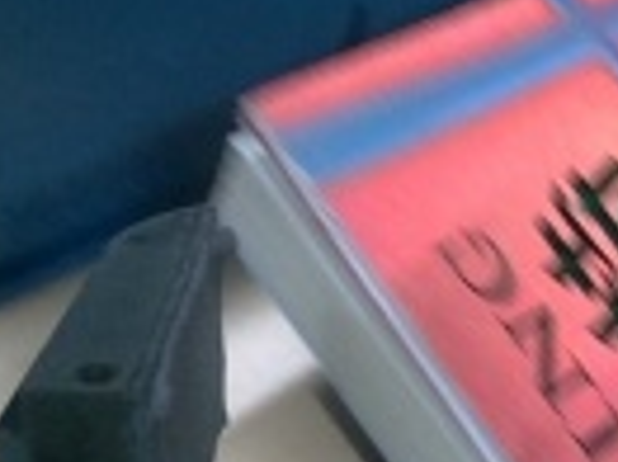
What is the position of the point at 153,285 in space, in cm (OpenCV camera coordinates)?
(-1.3, 0.5, 8.7)

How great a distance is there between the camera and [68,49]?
149 millimetres

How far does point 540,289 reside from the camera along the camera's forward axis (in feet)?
0.431

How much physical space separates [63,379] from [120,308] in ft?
0.037

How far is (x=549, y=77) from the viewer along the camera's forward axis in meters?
0.148

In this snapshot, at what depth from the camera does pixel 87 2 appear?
0.142 metres

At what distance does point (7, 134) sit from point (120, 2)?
29mm

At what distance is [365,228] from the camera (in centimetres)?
12.9

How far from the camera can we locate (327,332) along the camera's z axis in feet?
0.451

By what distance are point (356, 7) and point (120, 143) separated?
0.162 ft

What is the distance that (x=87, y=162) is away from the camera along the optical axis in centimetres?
17.8

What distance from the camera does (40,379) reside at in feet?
0.240

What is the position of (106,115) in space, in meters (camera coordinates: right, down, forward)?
(-0.033, -0.019, 0.169)

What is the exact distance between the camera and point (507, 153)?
0.459 ft

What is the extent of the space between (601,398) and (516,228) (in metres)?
0.024

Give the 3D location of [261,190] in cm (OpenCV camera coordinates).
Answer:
(-0.6, -0.5, 13.5)

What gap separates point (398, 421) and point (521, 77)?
2.07 inches
